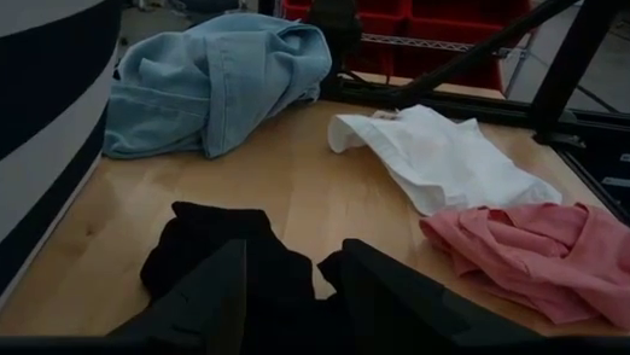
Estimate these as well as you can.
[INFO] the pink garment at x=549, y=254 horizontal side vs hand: right
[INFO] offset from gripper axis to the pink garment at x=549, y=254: 234 mm to the right / 108 mm down
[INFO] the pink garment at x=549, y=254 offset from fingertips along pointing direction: 195 mm
